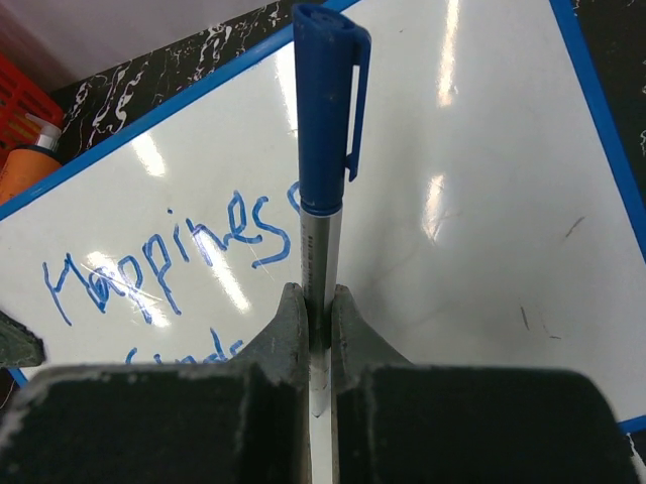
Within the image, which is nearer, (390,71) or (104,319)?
(390,71)

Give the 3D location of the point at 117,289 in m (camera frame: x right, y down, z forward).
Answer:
(-0.101, 0.021, 0.189)

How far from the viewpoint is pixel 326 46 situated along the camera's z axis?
2.54 inches

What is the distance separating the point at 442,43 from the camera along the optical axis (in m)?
0.139

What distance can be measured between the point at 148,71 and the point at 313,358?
513 mm

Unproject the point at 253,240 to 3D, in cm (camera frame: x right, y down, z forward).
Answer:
(-3.1, -0.2, 16.7)

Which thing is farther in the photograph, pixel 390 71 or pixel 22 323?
pixel 22 323

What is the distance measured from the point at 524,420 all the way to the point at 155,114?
0.565 feet

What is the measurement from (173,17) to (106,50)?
0.405ft

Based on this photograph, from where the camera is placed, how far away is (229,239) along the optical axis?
0.171 metres

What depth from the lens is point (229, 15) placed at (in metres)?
0.474

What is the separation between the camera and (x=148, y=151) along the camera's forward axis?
0.556 ft

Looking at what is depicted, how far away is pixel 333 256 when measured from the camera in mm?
106

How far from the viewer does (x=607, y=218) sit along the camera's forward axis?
0.145m

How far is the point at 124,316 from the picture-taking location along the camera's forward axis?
19.2 centimetres

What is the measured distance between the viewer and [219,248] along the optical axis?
0.174m

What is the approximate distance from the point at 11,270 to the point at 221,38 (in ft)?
1.245

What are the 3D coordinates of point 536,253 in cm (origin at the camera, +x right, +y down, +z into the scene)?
(8.0, 0.3, 15.0)

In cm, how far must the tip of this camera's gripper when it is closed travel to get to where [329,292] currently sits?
3.2

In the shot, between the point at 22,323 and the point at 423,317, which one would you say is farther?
the point at 22,323

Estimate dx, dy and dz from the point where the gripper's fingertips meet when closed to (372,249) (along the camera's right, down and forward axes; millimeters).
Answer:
(19, -18, 4)

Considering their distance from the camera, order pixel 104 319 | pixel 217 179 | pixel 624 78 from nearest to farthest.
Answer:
pixel 217 179
pixel 104 319
pixel 624 78

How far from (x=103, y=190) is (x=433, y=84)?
0.486 feet

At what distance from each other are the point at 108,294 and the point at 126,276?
15mm

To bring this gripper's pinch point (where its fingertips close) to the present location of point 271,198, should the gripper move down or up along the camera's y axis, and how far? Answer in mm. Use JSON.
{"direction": "up", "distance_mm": 39}

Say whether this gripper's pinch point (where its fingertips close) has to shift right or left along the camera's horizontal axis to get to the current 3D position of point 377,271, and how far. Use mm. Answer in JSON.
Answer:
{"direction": "right", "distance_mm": 21}

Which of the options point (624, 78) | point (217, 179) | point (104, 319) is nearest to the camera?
point (217, 179)
